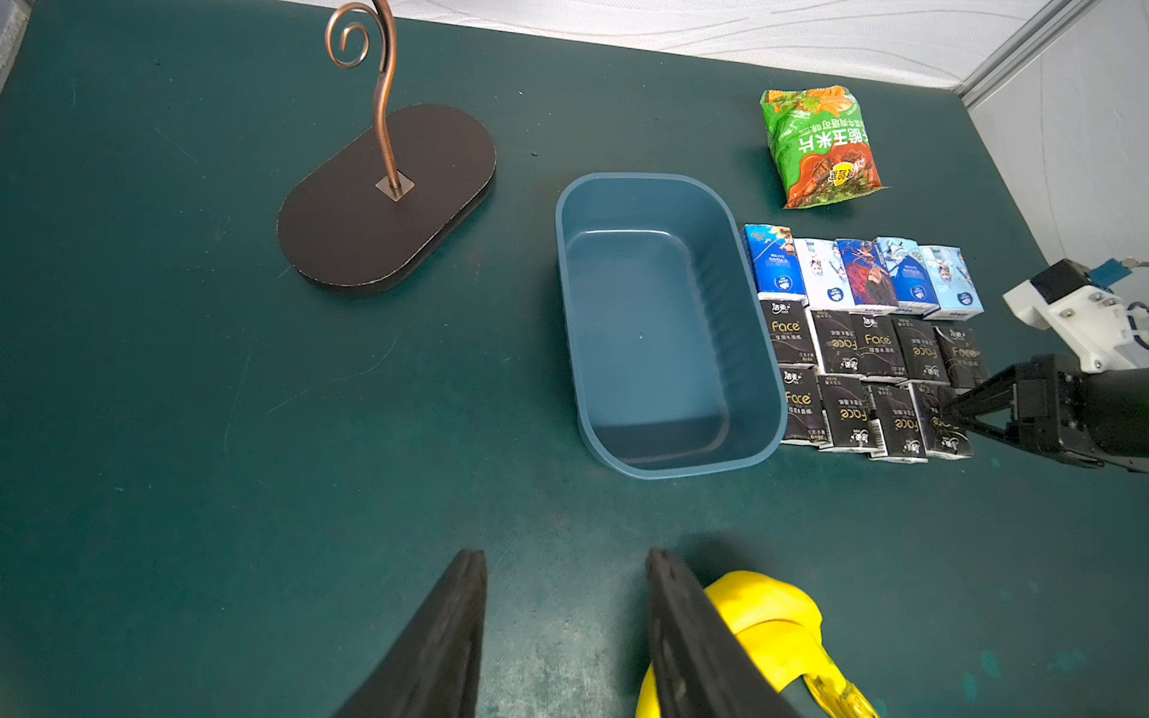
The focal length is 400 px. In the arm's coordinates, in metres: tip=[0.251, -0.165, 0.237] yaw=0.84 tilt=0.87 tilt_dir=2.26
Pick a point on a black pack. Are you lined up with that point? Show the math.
Black pack: at (784, 312)
Spot straight below the gripper: (518, 541)
Gap right in the picture ≈ 0.238 m
Gap up in the picture ≈ 0.182 m
Picture right, in the arm's axes = (cos(yaw), sin(yaw)) = (cos(0.84), sin(0.84)) = (0.667, 0.745)
Picture up, in the arm's axes = (-sin(yaw), cos(yaw)) = (-0.745, 0.667)
Move = gap right · picture right + gap up · picture up = 0.238 · (0.667, 0.745) + 0.182 · (-0.745, 0.667) = (0.023, 0.299) m
Goal = tip + move = (0.251, -0.165) + (0.023, 0.299) = (0.274, 0.134) m
Distance to move = √(0.023² + 0.299²) = 0.300 m
Lined up (within 0.02 m)? 0.300 ≥ 0.02, so no
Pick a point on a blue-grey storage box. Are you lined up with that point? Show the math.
Blue-grey storage box: at (680, 395)
Spot straight below the gripper: (518, 541)
Gap right in the picture ≈ 0.136 m
Gap up in the picture ≈ 0.109 m
Picture right, in the arm's axes = (cos(yaw), sin(yaw)) = (cos(0.84), sin(0.84)) = (0.667, 0.745)
Picture up, in the arm's axes = (-sin(yaw), cos(yaw)) = (-0.745, 0.667)
Move = gap right · picture right + gap up · picture up = 0.136 · (0.667, 0.745) + 0.109 · (-0.745, 0.667) = (0.010, 0.174) m
Goal = tip + move = (0.251, -0.165) + (0.010, 0.174) = (0.261, 0.009) m
Distance to move = √(0.010² + 0.174²) = 0.174 m
Lined up (within 0.02 m)? 0.174 ≥ 0.02, so no
